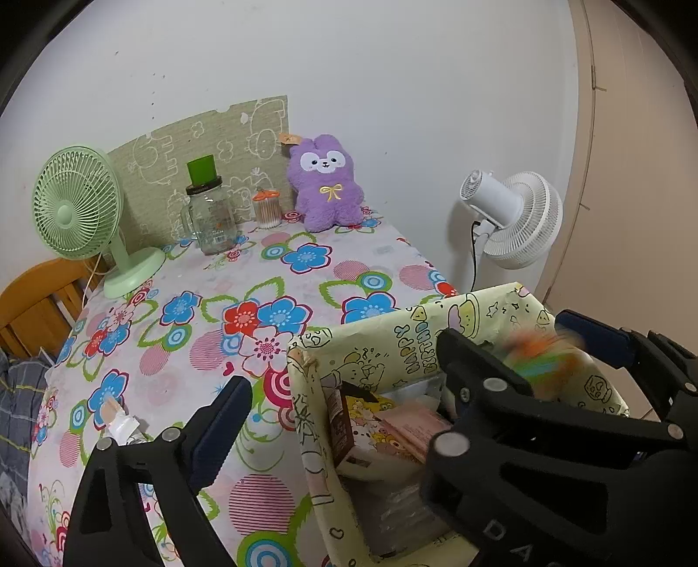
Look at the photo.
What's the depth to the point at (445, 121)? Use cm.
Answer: 55.7 cm from the camera.
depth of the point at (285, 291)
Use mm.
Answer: The point at (285, 291) sits about 364 mm away.
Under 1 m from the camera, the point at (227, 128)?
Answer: Yes.
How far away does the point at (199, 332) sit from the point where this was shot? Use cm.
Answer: About 30.8 cm from the camera.
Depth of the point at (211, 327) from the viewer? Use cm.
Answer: About 31.5 cm.
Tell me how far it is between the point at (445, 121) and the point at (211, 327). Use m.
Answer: The distance is about 0.709 m.
